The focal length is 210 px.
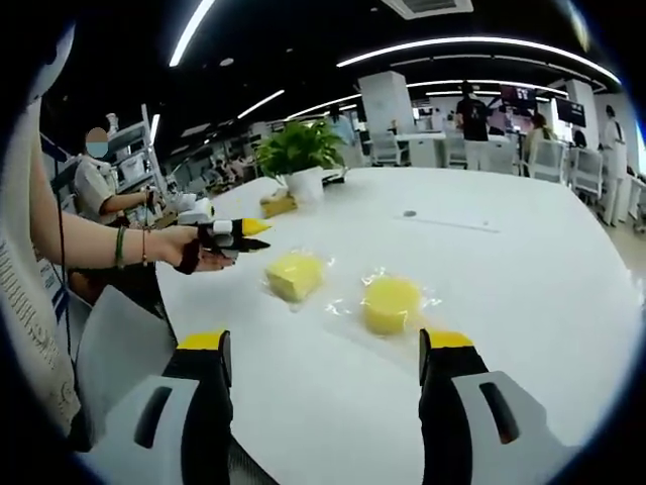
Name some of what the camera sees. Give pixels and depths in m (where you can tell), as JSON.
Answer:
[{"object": "round yellow block", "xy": [392, 303], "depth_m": 0.253}, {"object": "thin cable", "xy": [454, 224]}]

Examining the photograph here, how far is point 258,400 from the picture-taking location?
19.5 centimetres

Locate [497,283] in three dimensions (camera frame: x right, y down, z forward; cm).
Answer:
(28.0, 7.2, 25.7)

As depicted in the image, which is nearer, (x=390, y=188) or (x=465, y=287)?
(x=465, y=287)

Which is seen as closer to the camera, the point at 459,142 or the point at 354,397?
the point at 354,397

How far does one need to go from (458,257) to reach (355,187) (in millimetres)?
606

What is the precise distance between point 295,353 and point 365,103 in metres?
5.741

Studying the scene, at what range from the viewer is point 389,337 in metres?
0.246

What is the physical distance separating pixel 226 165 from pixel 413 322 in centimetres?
568.5

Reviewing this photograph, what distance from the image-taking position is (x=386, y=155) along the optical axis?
3246mm

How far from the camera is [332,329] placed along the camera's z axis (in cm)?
28.2

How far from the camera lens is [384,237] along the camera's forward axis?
47.0 cm

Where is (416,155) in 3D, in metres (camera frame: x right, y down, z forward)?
(1.361, -1.247, 2.784)

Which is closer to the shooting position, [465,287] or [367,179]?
[465,287]

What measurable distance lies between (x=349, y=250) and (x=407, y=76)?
6.216 meters

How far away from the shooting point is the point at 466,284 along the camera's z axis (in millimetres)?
281

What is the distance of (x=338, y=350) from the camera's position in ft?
0.816

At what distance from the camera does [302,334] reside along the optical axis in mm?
283
